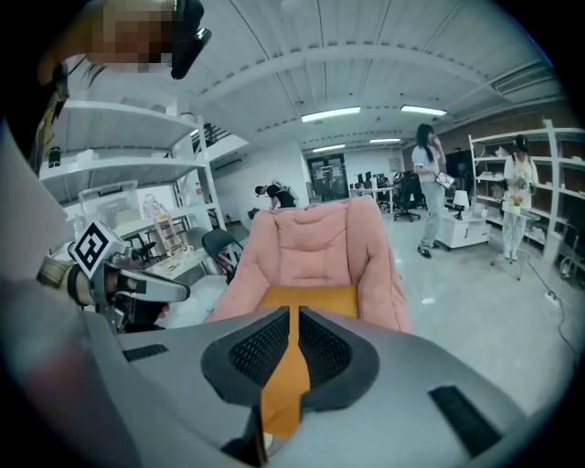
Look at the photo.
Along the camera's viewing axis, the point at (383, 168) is 5.06 m out.
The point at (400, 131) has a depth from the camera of 3.57 m.
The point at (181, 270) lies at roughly 0.86 m from the camera.
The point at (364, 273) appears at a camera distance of 0.47 m.
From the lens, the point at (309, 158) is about 5.35 m away.
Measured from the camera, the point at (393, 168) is 4.98 m away.
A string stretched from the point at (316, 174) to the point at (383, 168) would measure 3.02 m.
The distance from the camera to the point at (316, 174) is 5.54 m.
